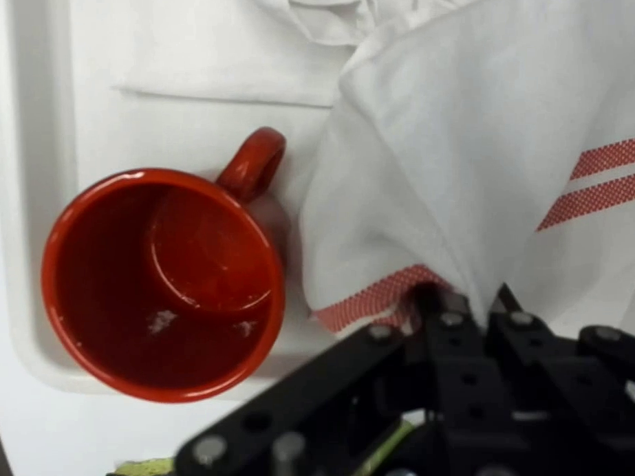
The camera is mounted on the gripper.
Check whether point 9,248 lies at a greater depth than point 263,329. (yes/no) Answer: Yes.
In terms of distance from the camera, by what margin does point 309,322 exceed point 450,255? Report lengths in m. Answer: 0.134 metres.
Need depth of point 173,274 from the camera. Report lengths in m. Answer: 0.278 metres.
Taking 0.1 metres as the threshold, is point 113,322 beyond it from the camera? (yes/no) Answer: Yes.
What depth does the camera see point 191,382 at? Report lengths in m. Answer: 0.207 metres.
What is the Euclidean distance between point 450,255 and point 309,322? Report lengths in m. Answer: 0.146 metres.
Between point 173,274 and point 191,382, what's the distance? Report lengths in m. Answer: 0.085 metres.
